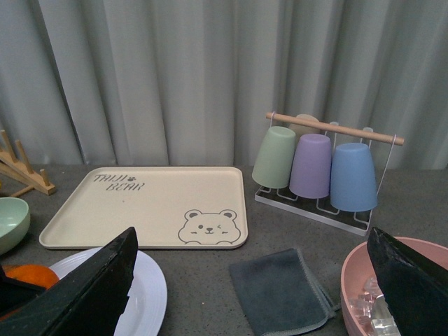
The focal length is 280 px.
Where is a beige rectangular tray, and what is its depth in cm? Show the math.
Pixel: (178, 206)
Edge pixels: (61, 207), (244, 207)
Apparent span = 244 − 61 = 183 px
True span ≈ 39.4 cm
Depth = focal length × true span ÷ apparent span = 280 × 39.4 ÷ 183 = 60.3 cm
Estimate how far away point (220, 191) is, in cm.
66.0
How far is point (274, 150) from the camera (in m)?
0.541
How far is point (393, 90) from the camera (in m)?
0.682
